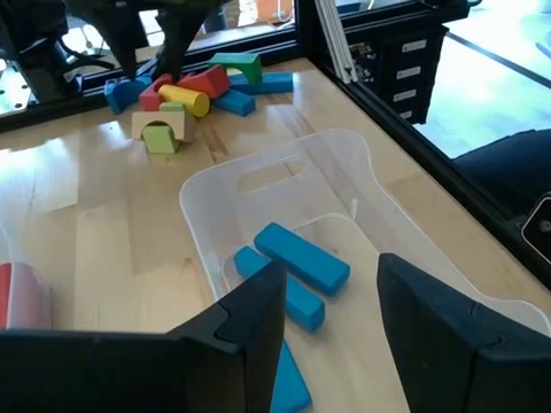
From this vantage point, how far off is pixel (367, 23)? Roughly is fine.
From the lens, pixel (367, 23) is about 0.57 meters away.

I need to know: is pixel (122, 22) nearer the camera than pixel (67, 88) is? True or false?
true

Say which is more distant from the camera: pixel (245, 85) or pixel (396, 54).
Of pixel (245, 85) and pixel (396, 54), the one with the larger depth is pixel (396, 54).

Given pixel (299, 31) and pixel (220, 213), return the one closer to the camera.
In the comparison between pixel (299, 31) and pixel (220, 213), the closer to the camera is pixel (220, 213).

